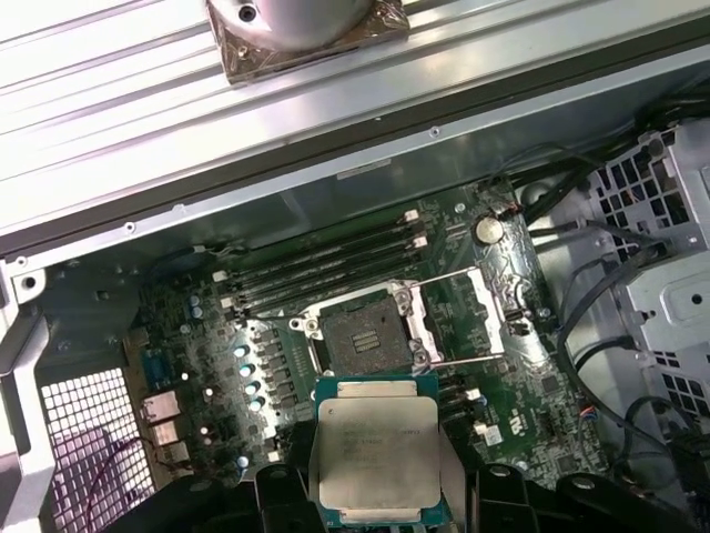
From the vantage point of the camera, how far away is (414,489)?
0.501ft

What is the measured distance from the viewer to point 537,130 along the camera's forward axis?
24.9 centimetres

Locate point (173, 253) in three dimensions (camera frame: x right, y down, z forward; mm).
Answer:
(-116, -11, 284)

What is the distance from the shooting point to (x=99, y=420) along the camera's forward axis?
0.845 ft

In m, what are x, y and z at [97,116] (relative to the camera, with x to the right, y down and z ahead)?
(-0.219, -0.133, 0.374)

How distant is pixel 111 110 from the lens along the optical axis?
0.37 metres

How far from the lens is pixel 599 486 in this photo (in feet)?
0.34

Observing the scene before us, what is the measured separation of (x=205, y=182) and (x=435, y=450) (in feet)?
0.46

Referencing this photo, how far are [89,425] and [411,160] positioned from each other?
0.23 meters

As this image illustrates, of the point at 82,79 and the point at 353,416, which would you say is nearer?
the point at 353,416

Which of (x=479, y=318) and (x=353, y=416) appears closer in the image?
(x=353, y=416)

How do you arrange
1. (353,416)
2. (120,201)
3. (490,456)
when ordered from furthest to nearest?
(490,456) > (120,201) > (353,416)

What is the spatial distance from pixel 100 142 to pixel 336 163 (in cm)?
28.3

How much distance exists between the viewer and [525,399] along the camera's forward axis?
1.066 feet

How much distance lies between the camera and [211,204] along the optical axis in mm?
189

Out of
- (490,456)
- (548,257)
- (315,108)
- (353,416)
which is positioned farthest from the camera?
(315,108)

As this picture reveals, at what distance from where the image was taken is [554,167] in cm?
35.1

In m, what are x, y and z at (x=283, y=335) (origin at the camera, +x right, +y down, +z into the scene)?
(-0.052, 0.048, 0.331)

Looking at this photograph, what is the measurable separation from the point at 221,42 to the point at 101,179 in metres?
0.15

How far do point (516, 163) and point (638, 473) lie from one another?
248mm

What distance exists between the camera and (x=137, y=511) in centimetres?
9.7

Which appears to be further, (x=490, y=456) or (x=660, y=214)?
(x=490, y=456)

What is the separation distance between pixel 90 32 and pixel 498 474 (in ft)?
1.51
